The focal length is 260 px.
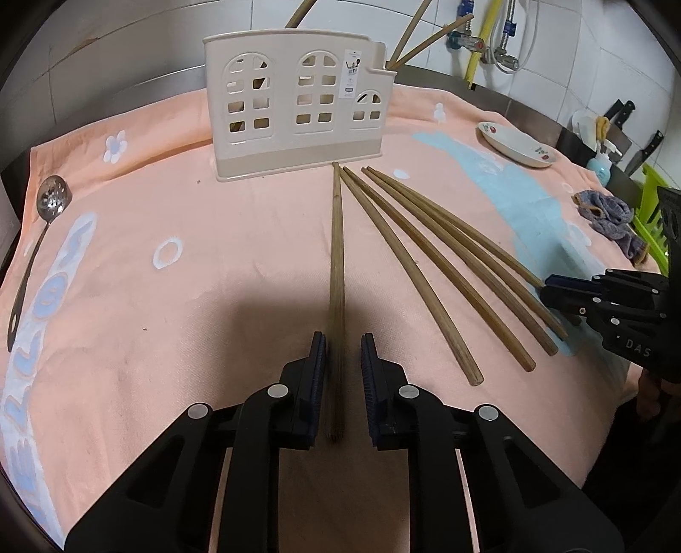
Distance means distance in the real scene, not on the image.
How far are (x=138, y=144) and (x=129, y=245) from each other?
0.642 ft

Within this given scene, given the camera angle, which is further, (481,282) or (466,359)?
(481,282)

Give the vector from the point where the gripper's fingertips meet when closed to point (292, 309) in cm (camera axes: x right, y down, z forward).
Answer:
(-2.7, -1.6, 0.9)

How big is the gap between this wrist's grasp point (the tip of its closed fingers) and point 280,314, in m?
0.036

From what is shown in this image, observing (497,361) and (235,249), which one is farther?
(235,249)

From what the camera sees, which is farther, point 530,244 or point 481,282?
point 530,244

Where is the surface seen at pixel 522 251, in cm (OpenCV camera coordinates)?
(16.5, -2.2, 20.1)

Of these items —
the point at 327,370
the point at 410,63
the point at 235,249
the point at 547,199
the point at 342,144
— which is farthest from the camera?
the point at 410,63

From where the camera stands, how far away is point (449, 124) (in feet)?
1.452

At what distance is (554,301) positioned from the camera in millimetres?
152

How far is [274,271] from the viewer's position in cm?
15.6

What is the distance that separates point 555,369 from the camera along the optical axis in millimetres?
122

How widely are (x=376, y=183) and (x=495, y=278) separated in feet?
0.465

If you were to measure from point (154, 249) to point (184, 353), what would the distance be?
95 millimetres

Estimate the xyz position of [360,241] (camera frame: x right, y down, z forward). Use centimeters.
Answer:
(1.2, -2.3, 18.1)

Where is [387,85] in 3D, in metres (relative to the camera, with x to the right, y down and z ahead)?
(0.048, -0.202, 0.223)

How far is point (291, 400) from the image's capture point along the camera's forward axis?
73 millimetres

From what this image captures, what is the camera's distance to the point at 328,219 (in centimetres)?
19.5

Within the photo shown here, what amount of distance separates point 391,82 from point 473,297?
23.3 centimetres

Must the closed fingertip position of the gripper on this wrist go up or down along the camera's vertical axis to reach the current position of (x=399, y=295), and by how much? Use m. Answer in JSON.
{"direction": "up", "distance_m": 0.023}

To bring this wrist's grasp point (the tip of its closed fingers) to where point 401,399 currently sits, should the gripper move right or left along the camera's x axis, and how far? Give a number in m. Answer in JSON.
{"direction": "right", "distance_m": 0.018}

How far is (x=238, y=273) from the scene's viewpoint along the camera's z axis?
15.2 centimetres

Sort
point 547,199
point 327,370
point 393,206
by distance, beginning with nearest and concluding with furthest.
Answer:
point 327,370
point 393,206
point 547,199

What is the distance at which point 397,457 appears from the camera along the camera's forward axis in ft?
0.303

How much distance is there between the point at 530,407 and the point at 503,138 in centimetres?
57.3

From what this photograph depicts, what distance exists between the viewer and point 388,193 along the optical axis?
230 mm

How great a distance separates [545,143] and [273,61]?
2.147 ft
